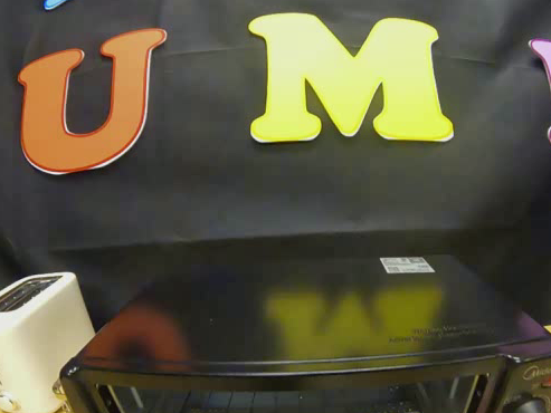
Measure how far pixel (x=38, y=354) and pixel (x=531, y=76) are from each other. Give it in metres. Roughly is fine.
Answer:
Roughly 0.91 m.
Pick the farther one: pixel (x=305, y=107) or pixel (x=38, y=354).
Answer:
Pixel (x=305, y=107).
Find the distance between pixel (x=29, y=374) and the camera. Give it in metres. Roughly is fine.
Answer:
Roughly 0.30 m.
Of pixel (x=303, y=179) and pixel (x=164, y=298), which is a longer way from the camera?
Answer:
Pixel (x=303, y=179).
